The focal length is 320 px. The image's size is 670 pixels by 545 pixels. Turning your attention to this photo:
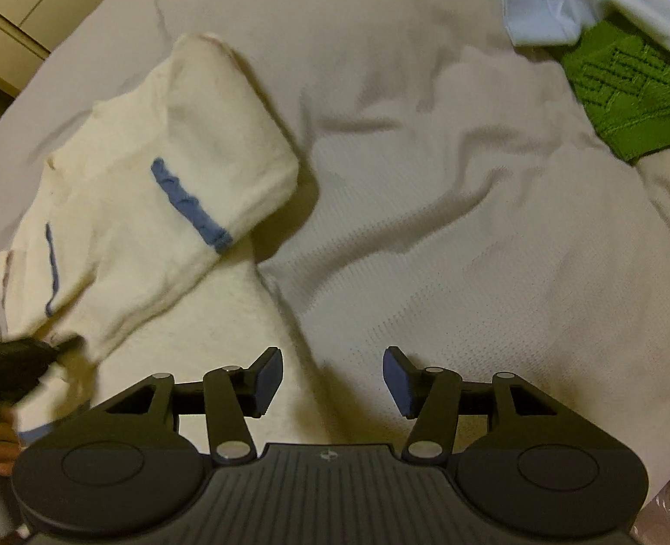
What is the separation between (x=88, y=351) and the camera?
22.9 centimetres

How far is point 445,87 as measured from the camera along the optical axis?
191 millimetres

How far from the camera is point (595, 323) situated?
14.9 cm

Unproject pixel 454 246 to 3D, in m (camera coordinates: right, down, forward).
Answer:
(0.071, -0.016, 0.184)

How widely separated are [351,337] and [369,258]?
0.050m

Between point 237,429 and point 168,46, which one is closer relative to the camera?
point 237,429

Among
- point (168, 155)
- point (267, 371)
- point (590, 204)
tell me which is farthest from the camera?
point (168, 155)

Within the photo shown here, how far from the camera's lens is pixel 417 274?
0.185 m

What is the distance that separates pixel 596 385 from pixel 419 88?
225 mm

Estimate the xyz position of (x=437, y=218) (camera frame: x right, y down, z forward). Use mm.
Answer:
(63, -34, 192)

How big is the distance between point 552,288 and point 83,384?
38.4cm

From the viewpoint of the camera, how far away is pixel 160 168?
9.43 inches

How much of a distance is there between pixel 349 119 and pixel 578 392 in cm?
23.1

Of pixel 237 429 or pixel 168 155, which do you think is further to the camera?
pixel 168 155

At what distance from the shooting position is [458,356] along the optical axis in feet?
0.545

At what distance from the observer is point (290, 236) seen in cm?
21.1

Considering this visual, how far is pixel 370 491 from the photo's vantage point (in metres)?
0.045

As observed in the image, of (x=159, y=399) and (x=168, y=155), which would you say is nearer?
(x=159, y=399)

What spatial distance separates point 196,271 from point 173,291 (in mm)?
24

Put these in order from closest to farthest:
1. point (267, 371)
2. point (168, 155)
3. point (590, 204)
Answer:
point (267, 371) → point (590, 204) → point (168, 155)

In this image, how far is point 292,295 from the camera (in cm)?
20.9

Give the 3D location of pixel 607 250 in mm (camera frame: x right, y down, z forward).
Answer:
(175, -16, 153)

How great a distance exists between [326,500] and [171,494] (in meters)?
0.027
